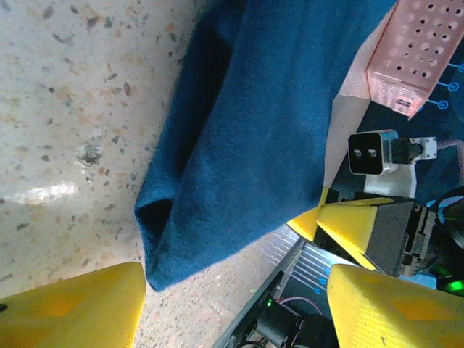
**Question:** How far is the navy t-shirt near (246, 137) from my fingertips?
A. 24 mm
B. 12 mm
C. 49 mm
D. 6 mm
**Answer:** C. 49 mm

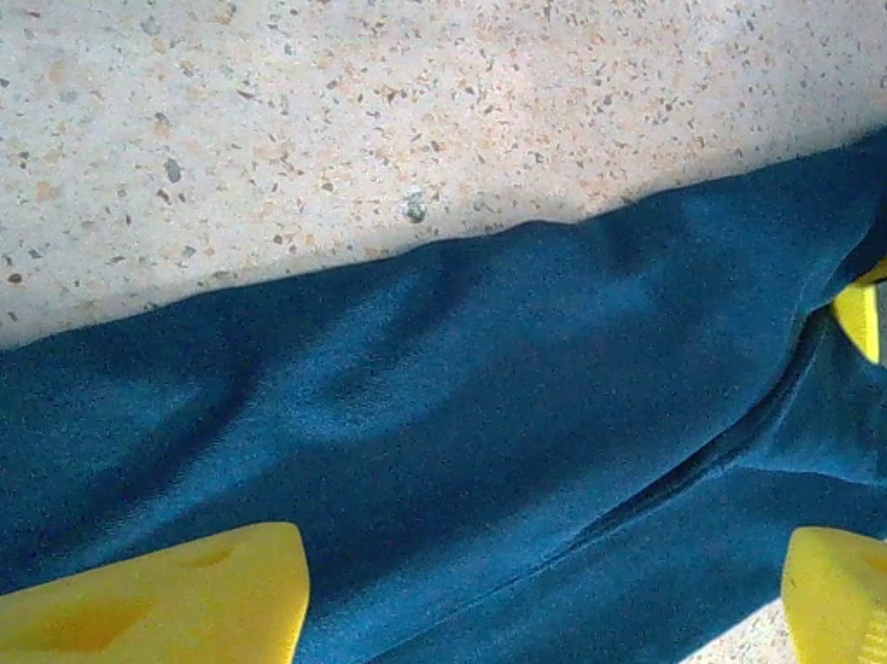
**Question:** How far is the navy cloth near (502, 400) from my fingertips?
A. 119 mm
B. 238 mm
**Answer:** A. 119 mm

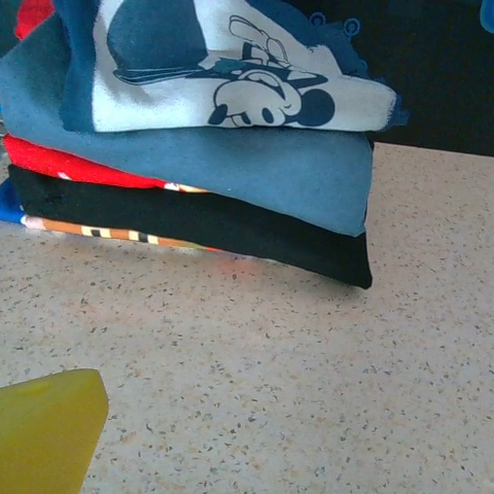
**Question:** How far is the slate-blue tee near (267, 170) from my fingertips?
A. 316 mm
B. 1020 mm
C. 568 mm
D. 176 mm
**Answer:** D. 176 mm

